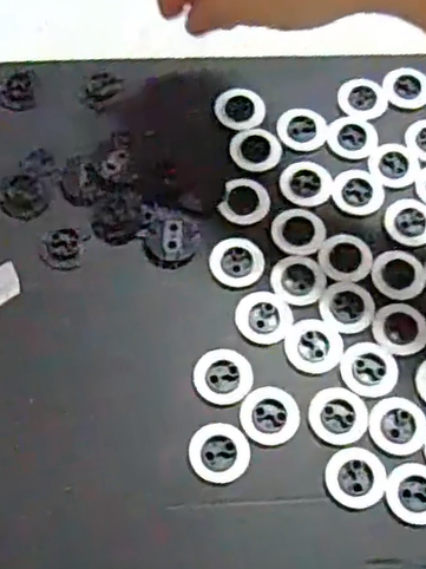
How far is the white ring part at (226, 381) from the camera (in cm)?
35.9
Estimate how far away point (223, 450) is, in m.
0.345
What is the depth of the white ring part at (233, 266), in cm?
38.2
